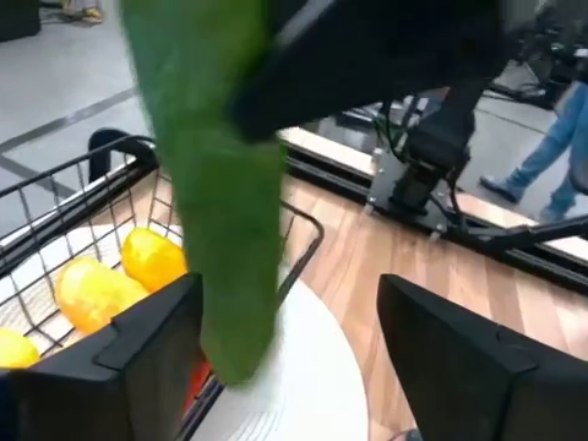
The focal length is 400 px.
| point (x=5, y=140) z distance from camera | 1956mm |
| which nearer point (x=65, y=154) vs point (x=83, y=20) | Point (x=65, y=154) |
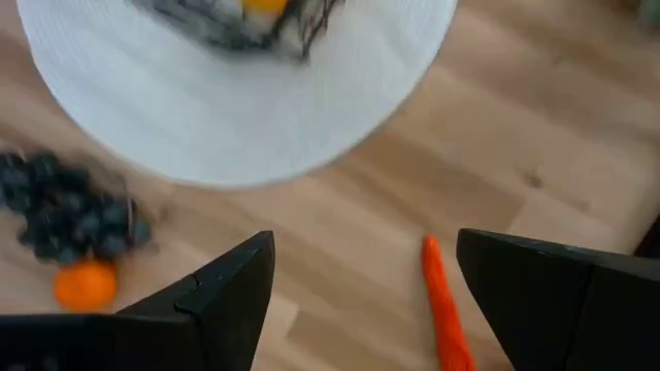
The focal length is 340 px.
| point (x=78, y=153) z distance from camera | 280mm |
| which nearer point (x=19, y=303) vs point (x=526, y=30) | Point (x=526, y=30) |
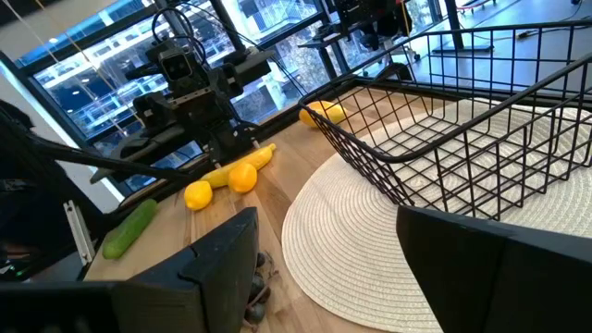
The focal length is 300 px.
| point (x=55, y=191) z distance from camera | 635mm |
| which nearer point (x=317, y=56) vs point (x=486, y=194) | Point (x=486, y=194) |
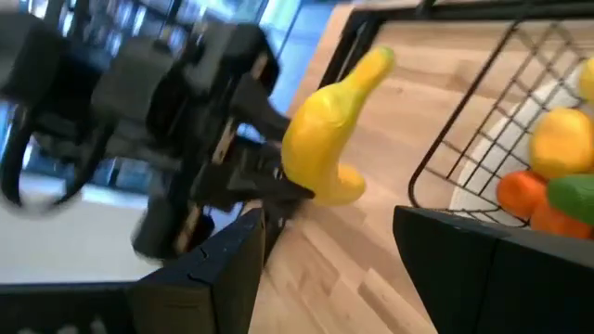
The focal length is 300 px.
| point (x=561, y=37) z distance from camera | 317mm |
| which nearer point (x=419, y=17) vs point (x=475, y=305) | Point (x=475, y=305) |
